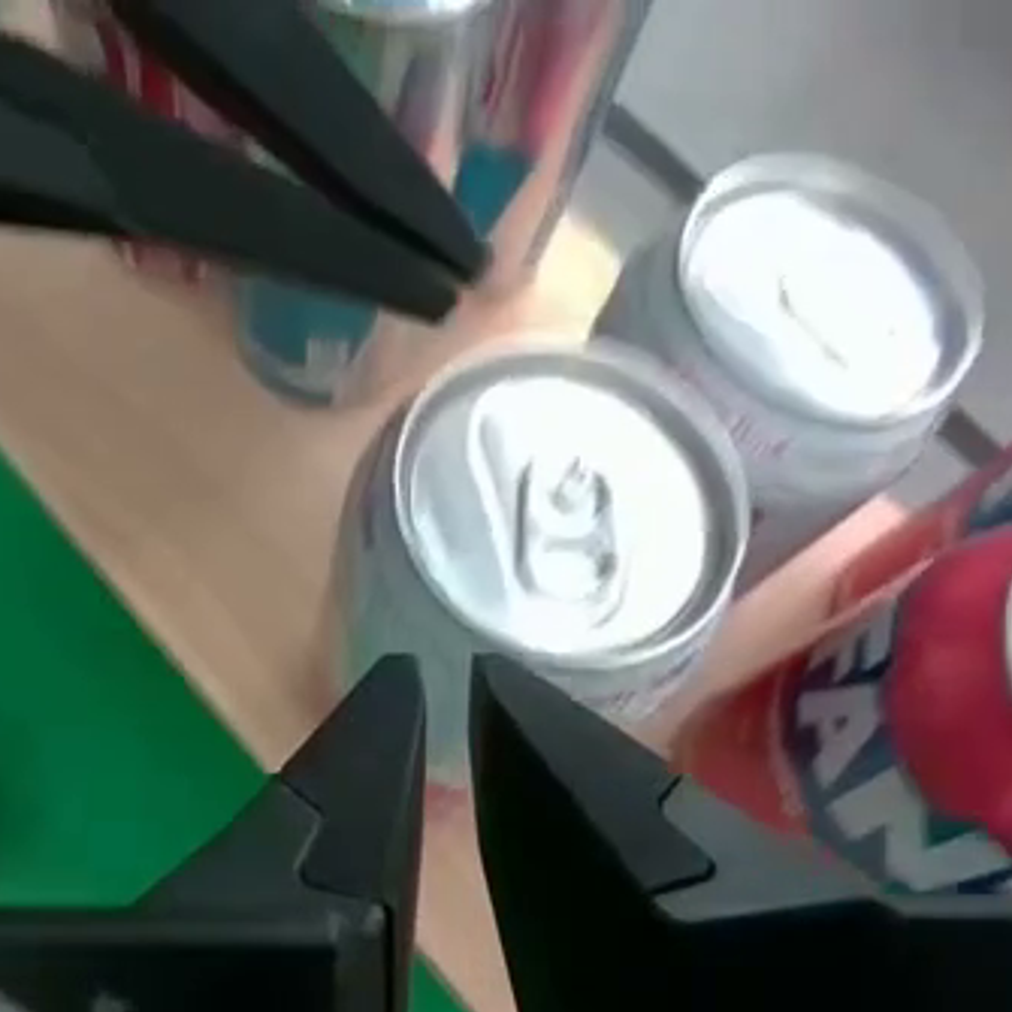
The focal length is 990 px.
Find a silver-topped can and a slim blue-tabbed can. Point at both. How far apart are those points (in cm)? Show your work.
Silver-topped can: at (805, 300), depth ≈ 16.6 cm
Slim blue-tabbed can: at (339, 351), depth ≈ 25.7 cm
Offset across the image ≈ 8.2 cm
Depth offset = 25.7 - 16.6 = 9.1 cm
Straight-line distance = √(offset across the image² + depth offset²) = √(8.2² + 9.1²) = 12.2 cm
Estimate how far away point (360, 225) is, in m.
0.10
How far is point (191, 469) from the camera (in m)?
0.28
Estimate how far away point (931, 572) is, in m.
0.17
